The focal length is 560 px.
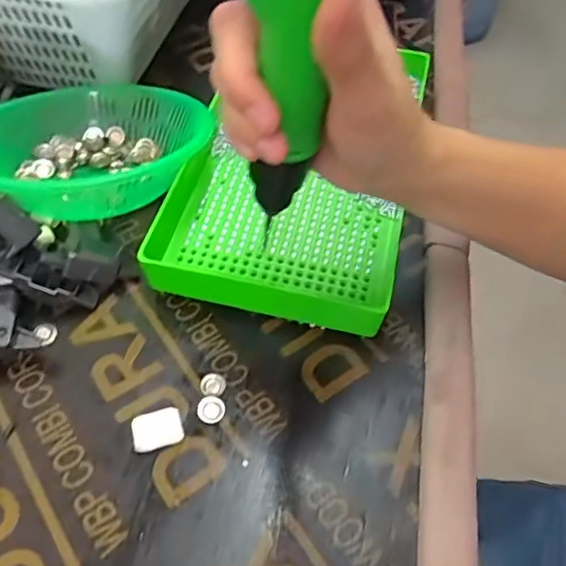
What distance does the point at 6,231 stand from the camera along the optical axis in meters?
0.329

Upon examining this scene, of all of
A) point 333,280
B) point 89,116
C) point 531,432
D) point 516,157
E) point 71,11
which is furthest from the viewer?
point 531,432

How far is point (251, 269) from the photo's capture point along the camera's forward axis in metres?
0.322

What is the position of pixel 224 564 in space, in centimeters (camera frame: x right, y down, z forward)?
(-2.8, 13.8, 27.5)

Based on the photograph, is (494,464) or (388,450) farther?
(494,464)

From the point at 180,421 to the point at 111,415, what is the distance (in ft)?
0.133

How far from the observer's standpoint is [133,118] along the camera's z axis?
0.424 meters

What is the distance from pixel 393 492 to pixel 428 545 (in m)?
0.030

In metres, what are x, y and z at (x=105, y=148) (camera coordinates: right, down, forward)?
(-0.131, -0.100, 0.417)

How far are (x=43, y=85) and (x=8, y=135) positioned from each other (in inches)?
3.11

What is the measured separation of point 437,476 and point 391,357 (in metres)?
0.073

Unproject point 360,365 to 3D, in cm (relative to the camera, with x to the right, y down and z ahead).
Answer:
(4.6, 4.9, 33.5)

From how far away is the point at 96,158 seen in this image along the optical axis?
41.0cm

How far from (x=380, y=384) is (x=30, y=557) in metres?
0.202

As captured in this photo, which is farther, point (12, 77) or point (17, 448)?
point (12, 77)

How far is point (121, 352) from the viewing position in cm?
33.7

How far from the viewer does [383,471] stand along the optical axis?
0.301 metres

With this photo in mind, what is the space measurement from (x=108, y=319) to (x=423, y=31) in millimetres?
403

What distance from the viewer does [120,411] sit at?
0.316 metres

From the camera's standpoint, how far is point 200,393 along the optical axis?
324mm

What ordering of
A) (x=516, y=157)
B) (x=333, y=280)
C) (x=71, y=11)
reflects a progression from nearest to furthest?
(x=516, y=157), (x=333, y=280), (x=71, y=11)

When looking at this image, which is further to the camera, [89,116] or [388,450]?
[89,116]

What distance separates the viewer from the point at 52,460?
0.301 m
